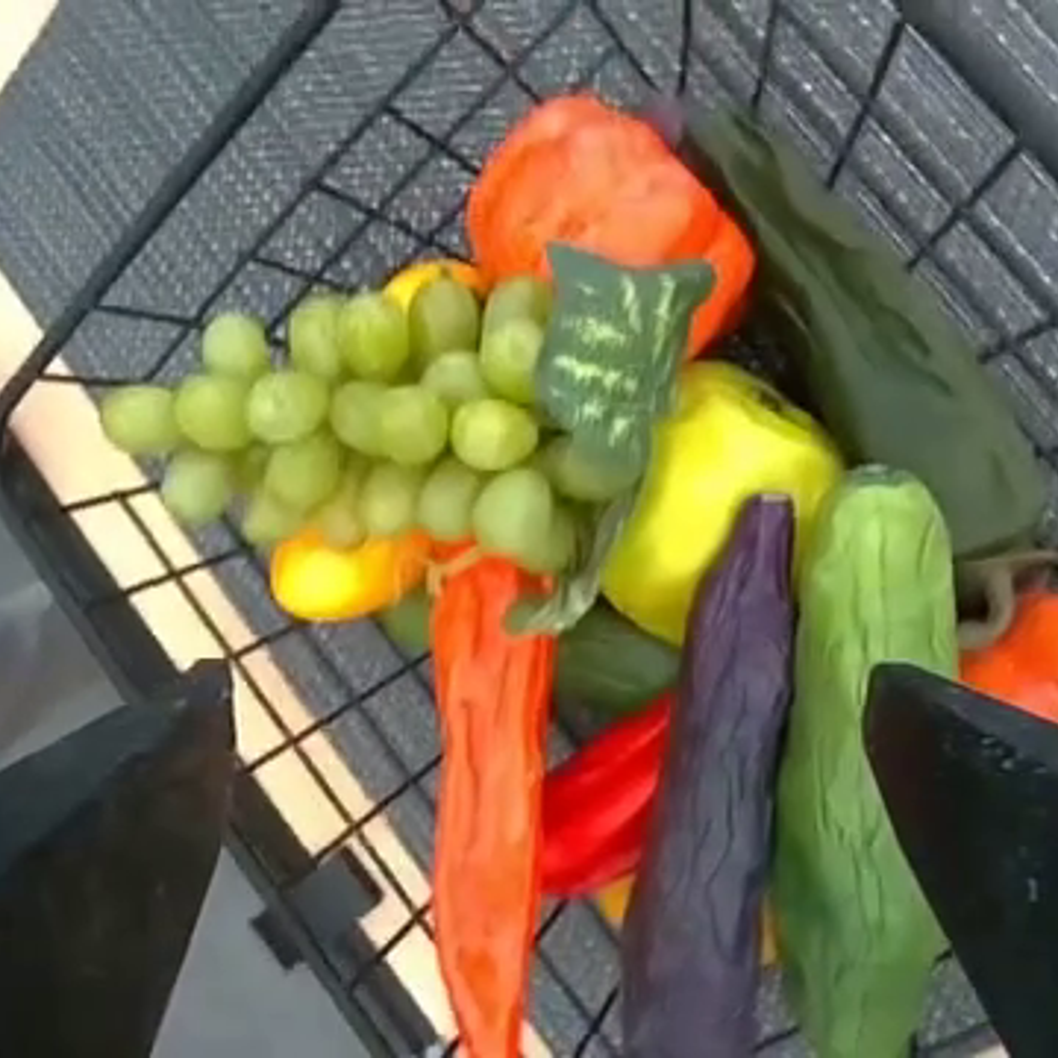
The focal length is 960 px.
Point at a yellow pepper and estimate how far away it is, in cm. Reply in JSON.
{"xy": [739, 445], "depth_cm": 22.9}
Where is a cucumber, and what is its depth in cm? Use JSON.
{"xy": [856, 927], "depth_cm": 20.6}
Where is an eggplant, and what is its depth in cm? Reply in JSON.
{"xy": [695, 921], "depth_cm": 21.5}
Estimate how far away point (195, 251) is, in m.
0.355
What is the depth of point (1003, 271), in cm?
26.1
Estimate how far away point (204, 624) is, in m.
0.378
